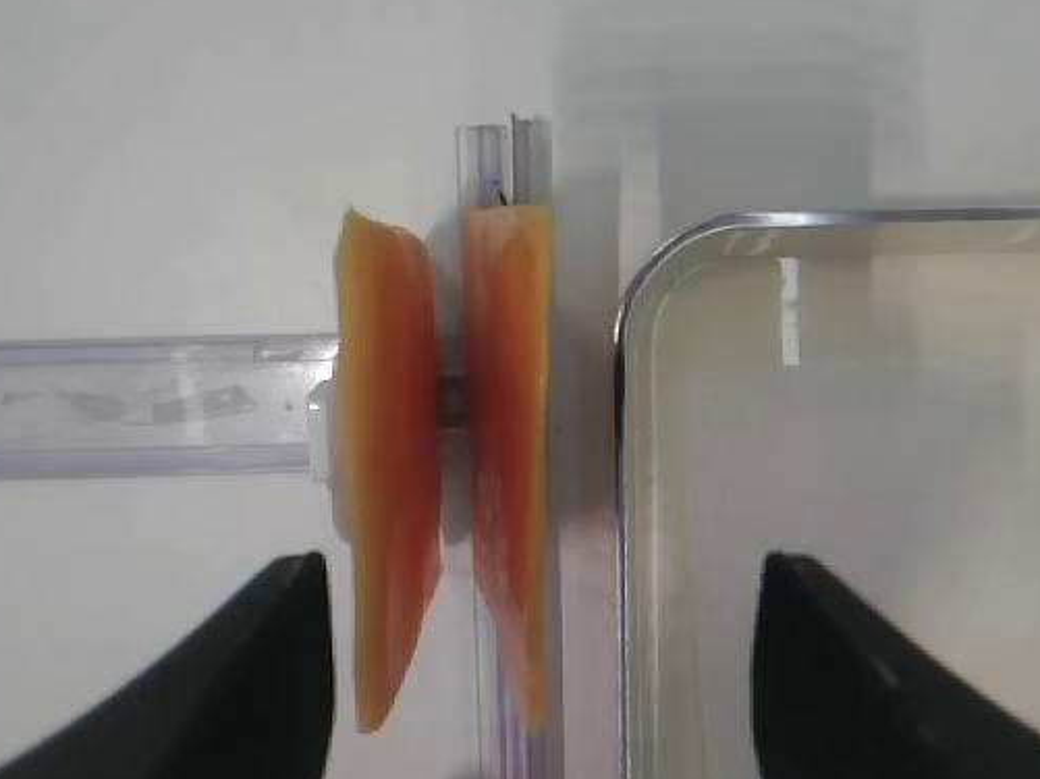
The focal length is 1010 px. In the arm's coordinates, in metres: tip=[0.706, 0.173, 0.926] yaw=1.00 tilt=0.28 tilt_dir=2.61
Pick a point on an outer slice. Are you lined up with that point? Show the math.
Outer slice: at (385, 416)
Spot straight below the gripper: (544, 502)
Gap right in the picture ≈ -0.026 m
Gap up in the picture ≈ 0.014 m
Picture right, in the arm's axes = (cos(yaw), sin(yaw)) = (cos(1.00), sin(1.00)) = (0.540, 0.841)
Picture up, in the arm's axes = (-sin(yaw), cos(yaw)) = (-0.841, 0.540)
Move = gap right × picture right + gap up × picture up = -0.026 × (0.540, 0.841) + 0.014 × (-0.841, 0.540) = (-0.026, -0.014) m
Target = tip + move = (0.706, 0.173) + (-0.026, -0.014) = (0.680, 0.159) m
Distance to move = √((-0.026)² + (-0.014)²) = 0.030 m
Lined up (within 0.02 m)? 0.030 ≥ 0.02, so no
